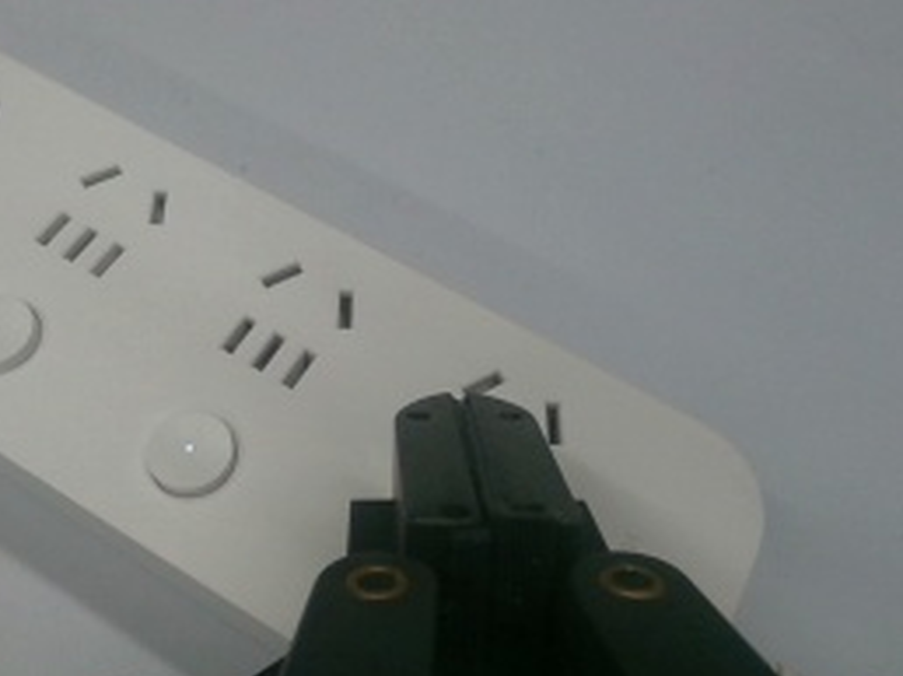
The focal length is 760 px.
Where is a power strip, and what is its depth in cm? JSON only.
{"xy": [145, 327], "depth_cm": 13.2}
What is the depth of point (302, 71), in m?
0.20
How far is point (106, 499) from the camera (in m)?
0.12
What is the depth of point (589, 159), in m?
0.19
